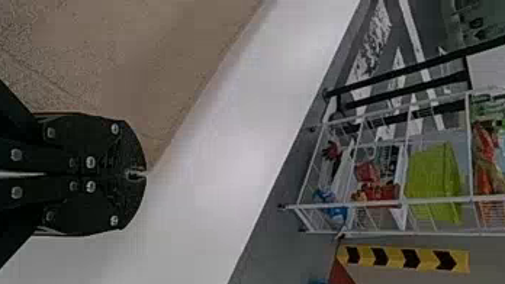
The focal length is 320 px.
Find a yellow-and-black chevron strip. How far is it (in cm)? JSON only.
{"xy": [427, 260], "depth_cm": 191.7}
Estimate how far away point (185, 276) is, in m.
0.330
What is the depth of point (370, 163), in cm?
169.6
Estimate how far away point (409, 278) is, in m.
2.118
